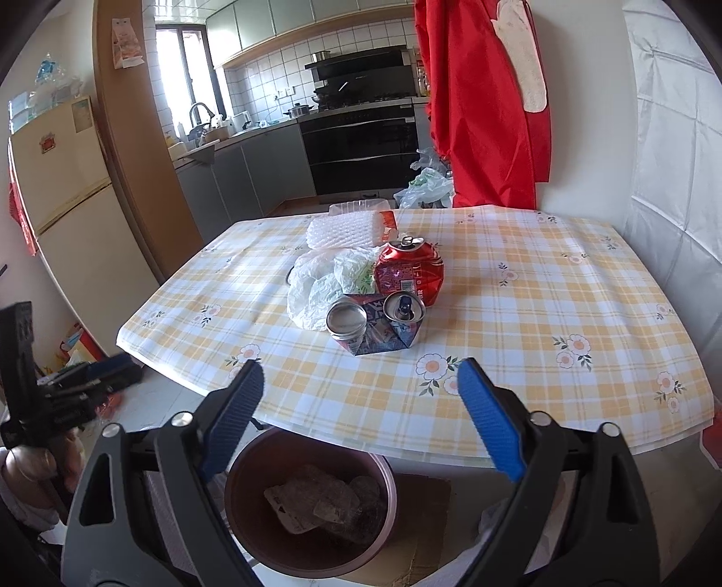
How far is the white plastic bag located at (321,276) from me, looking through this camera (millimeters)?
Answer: 429mm.
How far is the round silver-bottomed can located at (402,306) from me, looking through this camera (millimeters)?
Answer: 356mm.
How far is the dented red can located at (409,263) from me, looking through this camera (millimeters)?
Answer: 383mm.
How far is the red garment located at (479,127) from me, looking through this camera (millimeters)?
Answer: 506mm.
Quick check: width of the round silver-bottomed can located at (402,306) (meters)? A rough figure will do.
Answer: 0.06m.
